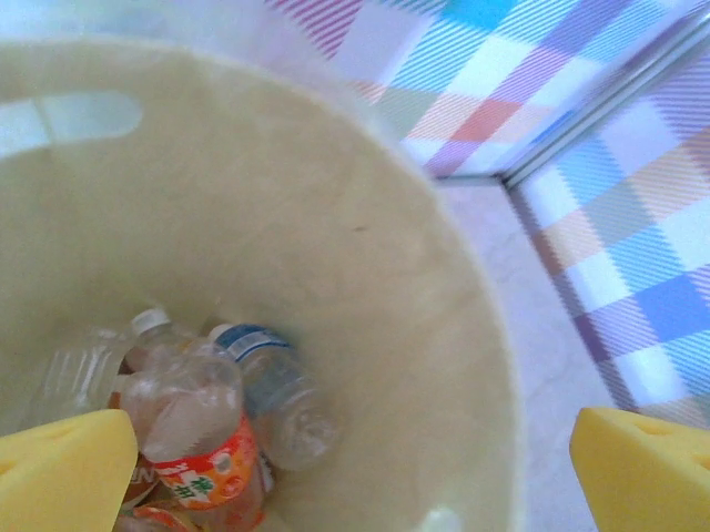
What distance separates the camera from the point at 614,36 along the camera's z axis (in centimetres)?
56.8

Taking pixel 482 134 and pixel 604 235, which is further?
pixel 604 235

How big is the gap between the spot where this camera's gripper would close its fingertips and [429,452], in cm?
14.4

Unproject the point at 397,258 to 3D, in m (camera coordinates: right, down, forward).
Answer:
(0.027, -0.005, 0.240)

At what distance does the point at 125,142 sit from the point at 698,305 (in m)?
0.79

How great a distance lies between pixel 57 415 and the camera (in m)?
0.31

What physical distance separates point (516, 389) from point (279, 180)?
0.523 ft

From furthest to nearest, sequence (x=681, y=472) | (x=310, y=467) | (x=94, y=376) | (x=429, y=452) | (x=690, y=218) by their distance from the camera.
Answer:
(x=690, y=218) > (x=94, y=376) > (x=310, y=467) > (x=429, y=452) > (x=681, y=472)

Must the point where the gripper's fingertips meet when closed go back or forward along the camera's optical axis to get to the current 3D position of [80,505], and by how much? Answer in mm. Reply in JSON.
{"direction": "back", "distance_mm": 17}

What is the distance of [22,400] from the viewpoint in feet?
1.01

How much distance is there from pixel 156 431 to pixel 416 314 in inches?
6.07

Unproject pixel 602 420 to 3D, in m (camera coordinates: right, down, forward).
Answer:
(0.049, 0.029, 0.082)

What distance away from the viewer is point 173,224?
28.0 centimetres

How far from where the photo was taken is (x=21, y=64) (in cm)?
15.2

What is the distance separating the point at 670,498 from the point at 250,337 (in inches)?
11.80

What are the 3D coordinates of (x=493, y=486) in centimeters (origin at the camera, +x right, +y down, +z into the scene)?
(5.9, 8.9, 17.7)

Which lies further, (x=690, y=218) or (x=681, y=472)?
(x=690, y=218)

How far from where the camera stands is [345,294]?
0.28 m

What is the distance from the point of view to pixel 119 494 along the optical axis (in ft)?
0.29

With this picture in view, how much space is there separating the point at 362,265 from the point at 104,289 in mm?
195

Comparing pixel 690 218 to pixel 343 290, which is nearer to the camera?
pixel 343 290

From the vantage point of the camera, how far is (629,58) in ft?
2.08

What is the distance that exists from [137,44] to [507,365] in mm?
206

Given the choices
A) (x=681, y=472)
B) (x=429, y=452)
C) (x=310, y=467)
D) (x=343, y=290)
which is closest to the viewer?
(x=681, y=472)

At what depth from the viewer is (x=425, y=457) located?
0.22 m

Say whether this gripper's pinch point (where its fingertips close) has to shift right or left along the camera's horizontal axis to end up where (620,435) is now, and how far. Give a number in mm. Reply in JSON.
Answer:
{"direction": "right", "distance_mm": 48}

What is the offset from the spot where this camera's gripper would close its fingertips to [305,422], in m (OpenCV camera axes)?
(-0.030, 0.069, 0.198)
